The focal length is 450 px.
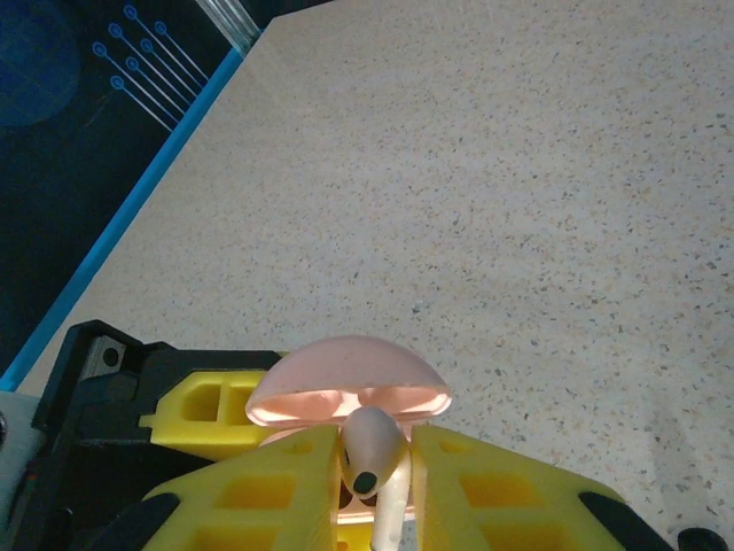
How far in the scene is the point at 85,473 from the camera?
11.8cm

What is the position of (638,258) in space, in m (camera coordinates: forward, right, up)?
(0.253, 0.153, 0.012)

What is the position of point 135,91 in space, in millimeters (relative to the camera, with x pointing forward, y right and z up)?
(651, -341, 276)

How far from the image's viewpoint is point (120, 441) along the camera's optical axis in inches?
4.53

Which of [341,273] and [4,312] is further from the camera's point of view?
[4,312]

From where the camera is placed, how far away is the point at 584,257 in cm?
26.8

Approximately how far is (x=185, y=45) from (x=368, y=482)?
79.0cm

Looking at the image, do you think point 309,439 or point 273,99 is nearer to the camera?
point 309,439

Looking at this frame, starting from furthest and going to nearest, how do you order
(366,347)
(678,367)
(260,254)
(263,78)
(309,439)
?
(263,78), (260,254), (678,367), (366,347), (309,439)

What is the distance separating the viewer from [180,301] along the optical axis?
44.7 cm

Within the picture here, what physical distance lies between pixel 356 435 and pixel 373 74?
18.55 inches

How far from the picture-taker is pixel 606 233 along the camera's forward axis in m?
0.27

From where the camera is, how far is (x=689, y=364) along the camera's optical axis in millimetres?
216

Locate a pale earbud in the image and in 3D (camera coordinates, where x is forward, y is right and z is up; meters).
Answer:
(373, 448), at (0.083, 0.001, -0.031)

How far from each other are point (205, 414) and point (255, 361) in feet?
0.06

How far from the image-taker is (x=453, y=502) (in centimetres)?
6.1

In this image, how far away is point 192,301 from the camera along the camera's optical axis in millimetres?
438

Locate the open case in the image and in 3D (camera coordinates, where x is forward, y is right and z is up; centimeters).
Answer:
(344, 385), at (9.7, -0.5, -2.3)

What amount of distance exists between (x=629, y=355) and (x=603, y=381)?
0.02 metres
